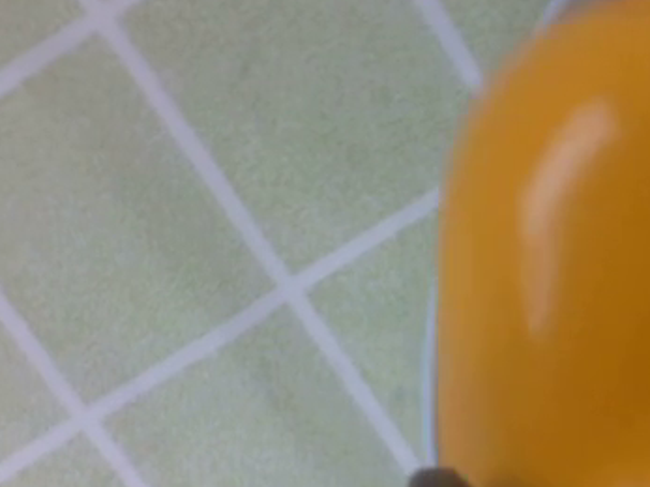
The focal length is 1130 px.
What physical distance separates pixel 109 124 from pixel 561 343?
91mm

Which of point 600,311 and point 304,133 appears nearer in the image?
point 600,311

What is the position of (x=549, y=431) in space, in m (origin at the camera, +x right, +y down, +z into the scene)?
(0.024, 0.020, 0.120)

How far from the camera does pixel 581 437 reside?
0.119 meters

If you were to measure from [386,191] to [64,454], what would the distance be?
73 mm

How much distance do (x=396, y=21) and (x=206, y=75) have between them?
30 millimetres

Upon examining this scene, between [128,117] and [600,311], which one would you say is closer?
[600,311]

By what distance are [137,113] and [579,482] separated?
9.6cm

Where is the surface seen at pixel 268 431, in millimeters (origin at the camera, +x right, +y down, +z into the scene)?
(-10, 32, 194)

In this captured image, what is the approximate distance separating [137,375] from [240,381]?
0.017 m

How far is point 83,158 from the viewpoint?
18.5 centimetres

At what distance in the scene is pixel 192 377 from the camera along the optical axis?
192 millimetres

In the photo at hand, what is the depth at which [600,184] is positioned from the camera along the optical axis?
121 millimetres

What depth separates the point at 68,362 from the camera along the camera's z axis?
0.193 m

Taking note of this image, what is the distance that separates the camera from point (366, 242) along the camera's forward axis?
18.4 centimetres

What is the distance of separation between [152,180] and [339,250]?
0.032 m

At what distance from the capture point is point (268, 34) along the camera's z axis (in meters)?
0.177

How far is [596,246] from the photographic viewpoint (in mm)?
120

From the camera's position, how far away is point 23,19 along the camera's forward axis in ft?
0.592

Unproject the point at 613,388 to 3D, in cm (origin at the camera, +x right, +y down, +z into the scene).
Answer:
(3.0, 1.5, 11.8)
